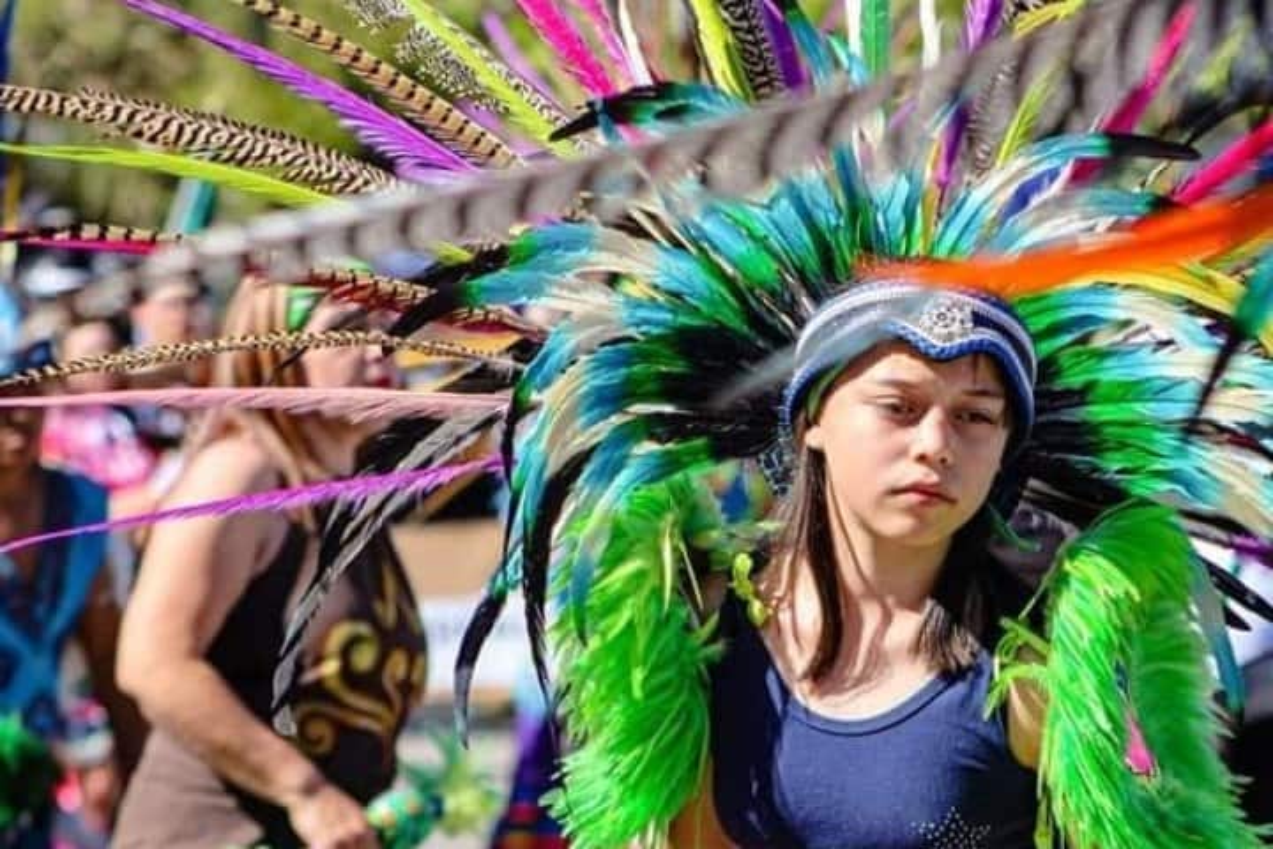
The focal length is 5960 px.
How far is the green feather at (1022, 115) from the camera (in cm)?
640.2
